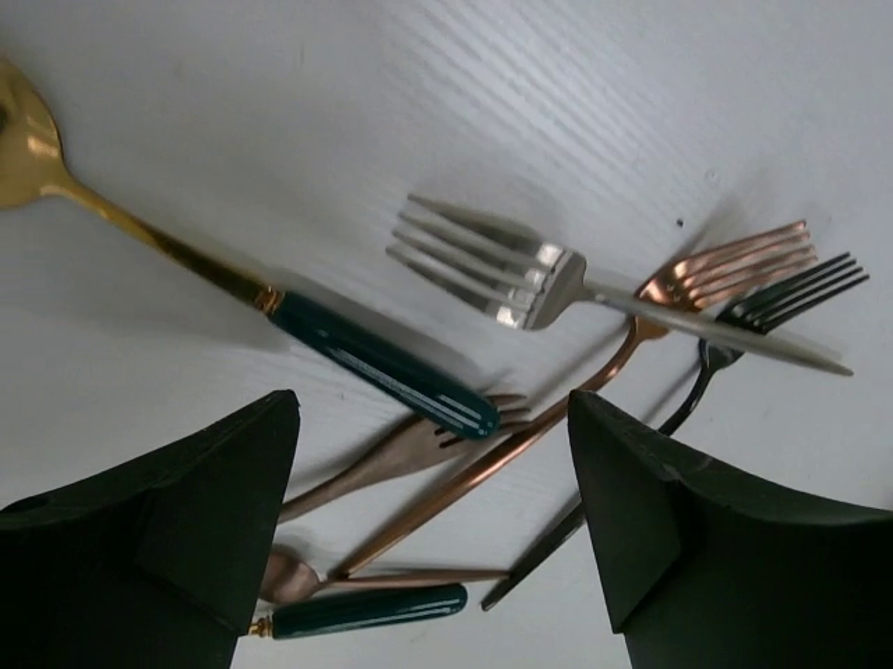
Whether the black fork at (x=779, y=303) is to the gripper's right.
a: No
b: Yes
b
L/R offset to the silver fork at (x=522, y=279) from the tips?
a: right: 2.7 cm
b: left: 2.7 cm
a
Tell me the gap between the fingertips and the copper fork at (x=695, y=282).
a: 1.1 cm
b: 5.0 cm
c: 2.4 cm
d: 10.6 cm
d
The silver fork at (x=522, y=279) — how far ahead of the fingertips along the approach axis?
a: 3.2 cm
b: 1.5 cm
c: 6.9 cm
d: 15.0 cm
a
